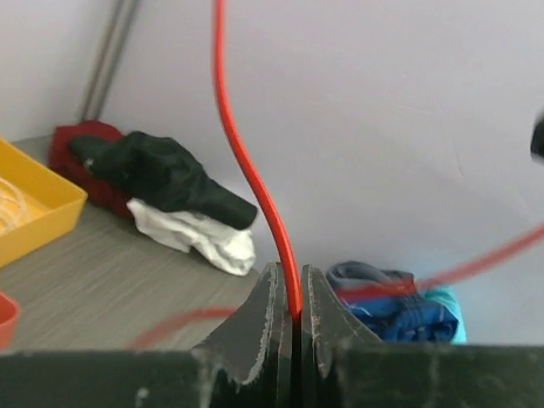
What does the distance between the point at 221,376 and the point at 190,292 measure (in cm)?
63.6

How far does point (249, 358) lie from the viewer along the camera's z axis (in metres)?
0.073

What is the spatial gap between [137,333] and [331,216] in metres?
0.353

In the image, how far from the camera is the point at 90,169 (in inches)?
26.86

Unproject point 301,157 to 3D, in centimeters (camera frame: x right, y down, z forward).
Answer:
(4.9, -7.4, 74.7)

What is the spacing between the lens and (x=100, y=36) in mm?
781

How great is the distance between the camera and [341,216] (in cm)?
74.9

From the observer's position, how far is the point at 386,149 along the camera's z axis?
697 millimetres

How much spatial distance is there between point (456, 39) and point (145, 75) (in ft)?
1.647

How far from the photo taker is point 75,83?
2.619ft

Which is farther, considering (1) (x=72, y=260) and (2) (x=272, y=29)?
(2) (x=272, y=29)

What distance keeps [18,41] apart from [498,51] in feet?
2.145

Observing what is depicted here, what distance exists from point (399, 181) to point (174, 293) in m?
0.372

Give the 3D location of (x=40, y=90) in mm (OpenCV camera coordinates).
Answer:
(-358, -175, 741)

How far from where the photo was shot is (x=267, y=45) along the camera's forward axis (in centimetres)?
71.8

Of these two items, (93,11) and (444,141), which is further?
(93,11)

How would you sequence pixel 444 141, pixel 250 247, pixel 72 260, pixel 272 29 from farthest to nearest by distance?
1. pixel 250 247
2. pixel 272 29
3. pixel 444 141
4. pixel 72 260

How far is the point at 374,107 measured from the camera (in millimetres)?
687

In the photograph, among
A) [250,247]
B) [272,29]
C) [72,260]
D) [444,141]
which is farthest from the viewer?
[250,247]

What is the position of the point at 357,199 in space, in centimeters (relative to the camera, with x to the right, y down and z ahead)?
(13.7, -0.6, 73.3)

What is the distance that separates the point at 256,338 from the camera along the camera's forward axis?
0.084m

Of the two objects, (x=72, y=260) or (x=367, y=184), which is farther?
(x=367, y=184)

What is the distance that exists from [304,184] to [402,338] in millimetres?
292
